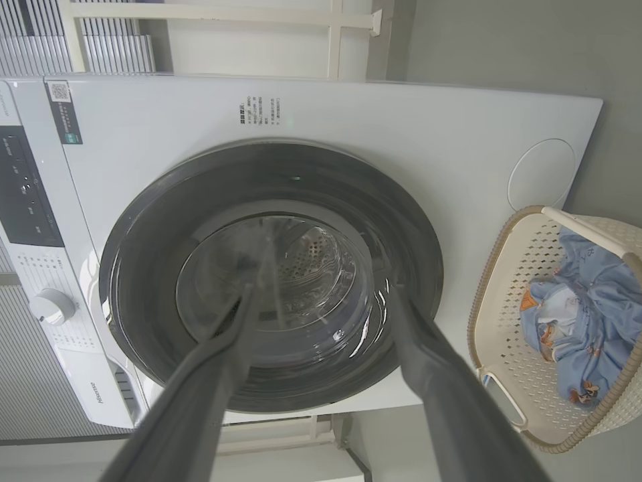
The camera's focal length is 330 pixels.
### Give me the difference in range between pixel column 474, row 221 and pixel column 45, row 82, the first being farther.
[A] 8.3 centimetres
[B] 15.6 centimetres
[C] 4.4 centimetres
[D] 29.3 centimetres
B

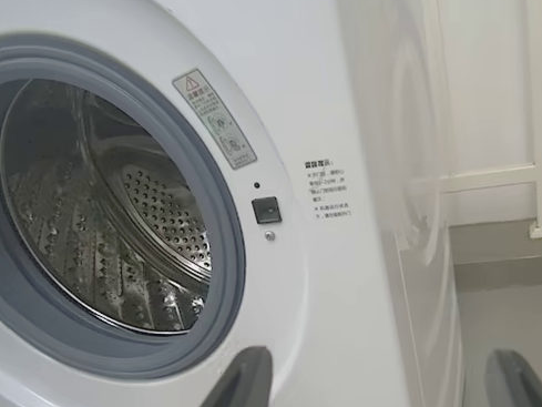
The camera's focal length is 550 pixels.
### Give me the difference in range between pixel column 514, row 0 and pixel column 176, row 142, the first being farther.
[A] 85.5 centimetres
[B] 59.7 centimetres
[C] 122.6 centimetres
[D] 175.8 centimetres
B

